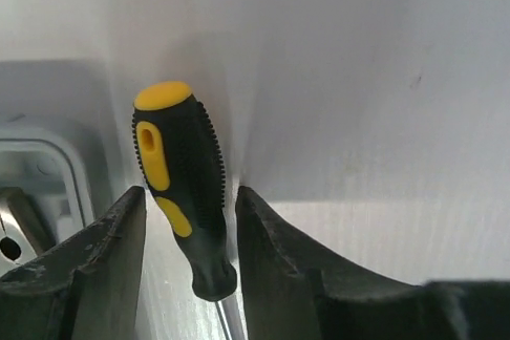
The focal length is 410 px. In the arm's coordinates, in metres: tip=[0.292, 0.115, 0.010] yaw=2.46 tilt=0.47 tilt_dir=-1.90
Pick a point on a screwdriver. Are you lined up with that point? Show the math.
Screwdriver: pixel (176, 143)
Spot straight below the gripper: (190, 194)
Offset right in the picture ≈ -0.001 m
Offset up in the picture ≈ 0.028 m
Picture right, in the arm's axes = (cos(yaw), sin(yaw)) = (cos(2.46), sin(2.46)) = (-0.777, 0.630)
Picture up, in the arm's axes = (-sin(yaw), cos(yaw)) = (-0.630, -0.777)
Move = offset right × picture right + offset up × picture up = -0.001 × (-0.777, 0.630) + 0.028 × (-0.630, -0.777) = (-0.017, -0.022) m
Target = tip + move = (0.292, 0.115) + (-0.017, -0.022) = (0.275, 0.093) m
Distance to move = √((-0.017)² + (-0.022)²) = 0.028 m
Lined up (within 0.02 m)? 0.028 ≥ 0.02, so no
